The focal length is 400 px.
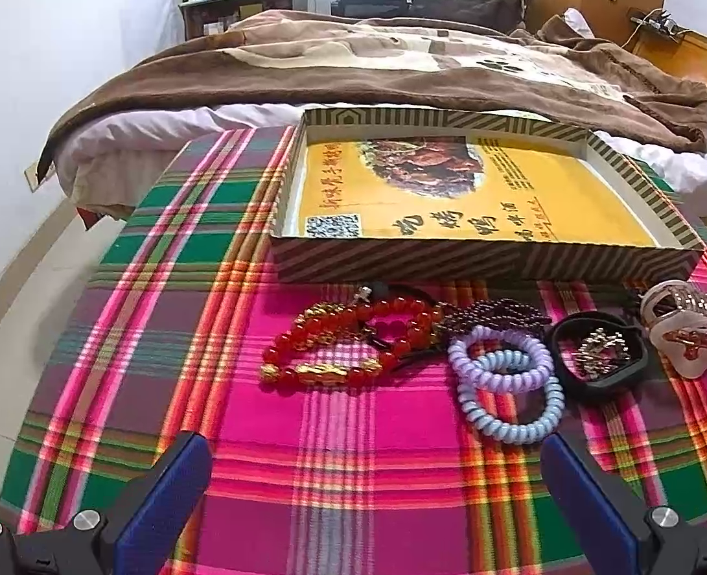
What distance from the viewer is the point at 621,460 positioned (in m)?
0.150

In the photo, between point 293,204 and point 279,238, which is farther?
point 293,204

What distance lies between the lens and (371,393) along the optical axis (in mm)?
186

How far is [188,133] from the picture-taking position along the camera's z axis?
585 millimetres

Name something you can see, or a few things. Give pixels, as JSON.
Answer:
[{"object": "dark garnet-coloured bead strand", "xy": [490, 314]}]

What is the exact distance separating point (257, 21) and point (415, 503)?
1.815 metres

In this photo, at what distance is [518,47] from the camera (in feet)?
4.301

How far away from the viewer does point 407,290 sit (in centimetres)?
23.3

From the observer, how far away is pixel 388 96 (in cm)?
64.1

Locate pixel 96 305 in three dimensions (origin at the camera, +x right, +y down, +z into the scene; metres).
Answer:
(-0.176, 0.009, 0.231)

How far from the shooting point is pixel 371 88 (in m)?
0.659

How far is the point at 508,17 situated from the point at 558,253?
252.8 centimetres

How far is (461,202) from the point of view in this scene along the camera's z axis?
11.88 inches

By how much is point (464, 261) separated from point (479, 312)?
1.33 inches

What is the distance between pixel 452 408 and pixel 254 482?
0.098m

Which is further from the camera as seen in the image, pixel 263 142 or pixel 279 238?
pixel 263 142

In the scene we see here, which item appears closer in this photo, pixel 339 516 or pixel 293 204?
pixel 339 516

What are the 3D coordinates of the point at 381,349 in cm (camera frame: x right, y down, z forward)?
(1.4, 3.2, 20.4)
